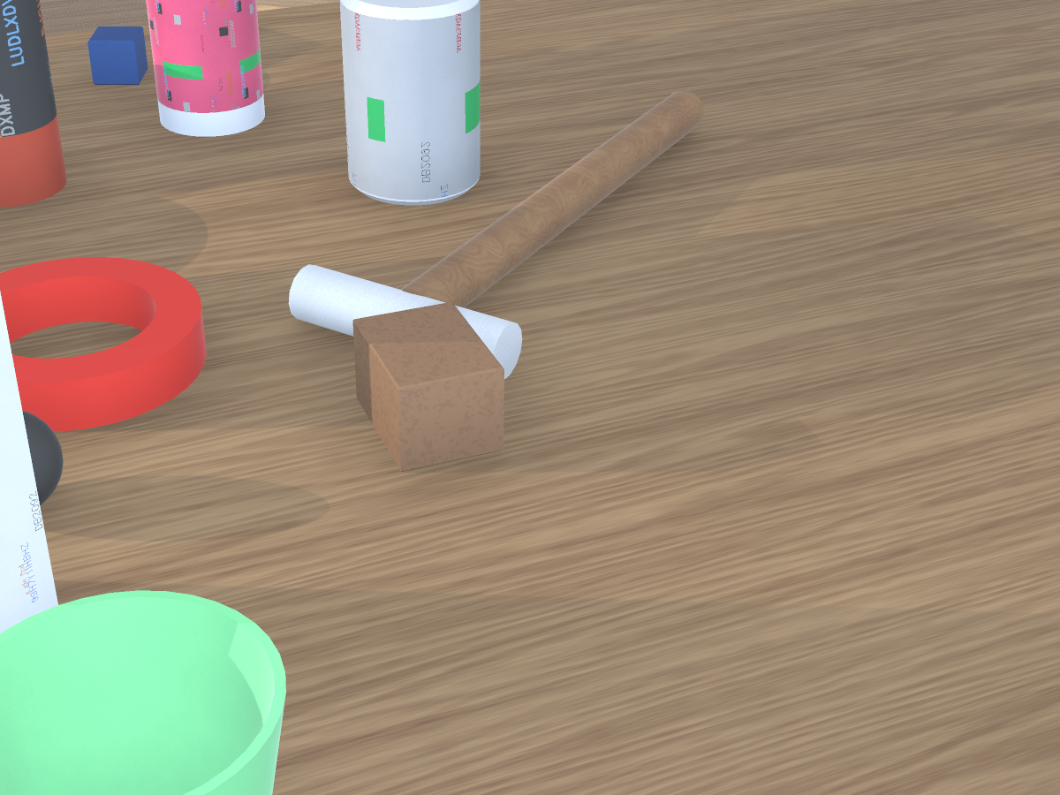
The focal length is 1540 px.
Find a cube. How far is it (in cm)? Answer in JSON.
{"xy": [117, 55], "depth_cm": 98.5}
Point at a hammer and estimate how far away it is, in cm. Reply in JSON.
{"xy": [501, 238], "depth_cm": 75.8}
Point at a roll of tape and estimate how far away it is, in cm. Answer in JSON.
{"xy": [117, 369], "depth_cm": 64.5}
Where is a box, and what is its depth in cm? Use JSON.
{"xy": [428, 385], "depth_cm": 61.0}
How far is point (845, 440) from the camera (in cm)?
65.2
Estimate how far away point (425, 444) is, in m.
0.624
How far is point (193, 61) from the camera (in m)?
0.900
